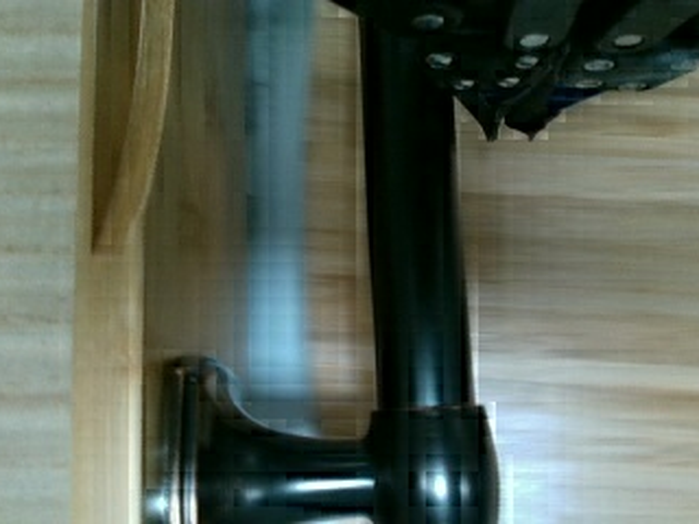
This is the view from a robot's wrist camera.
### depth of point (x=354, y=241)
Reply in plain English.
Point (x=354, y=241) has a depth from the camera of 0.220 metres.

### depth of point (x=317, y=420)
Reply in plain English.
Point (x=317, y=420) has a depth from the camera of 0.212 metres.

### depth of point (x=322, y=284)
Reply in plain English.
Point (x=322, y=284) has a depth from the camera of 0.219 metres.

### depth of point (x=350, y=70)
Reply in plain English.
Point (x=350, y=70) has a depth from the camera of 0.228 metres.

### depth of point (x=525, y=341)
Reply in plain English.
Point (x=525, y=341) has a depth from the camera of 0.211 metres.

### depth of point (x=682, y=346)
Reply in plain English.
Point (x=682, y=346) has a depth from the camera of 0.208 metres.

